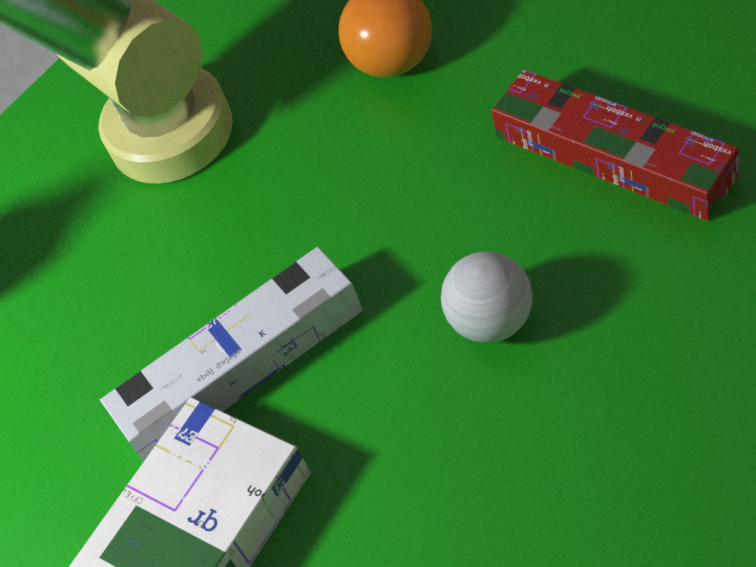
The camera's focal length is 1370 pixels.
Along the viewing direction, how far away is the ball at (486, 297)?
91.2 centimeters

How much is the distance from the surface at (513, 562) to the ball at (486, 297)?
17.4 centimeters

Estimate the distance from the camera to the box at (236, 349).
95.5 centimeters

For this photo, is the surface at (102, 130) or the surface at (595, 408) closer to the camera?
the surface at (595, 408)

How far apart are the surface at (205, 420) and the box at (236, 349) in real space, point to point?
5.8 centimeters

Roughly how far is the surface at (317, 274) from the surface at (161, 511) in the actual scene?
20.2 centimeters

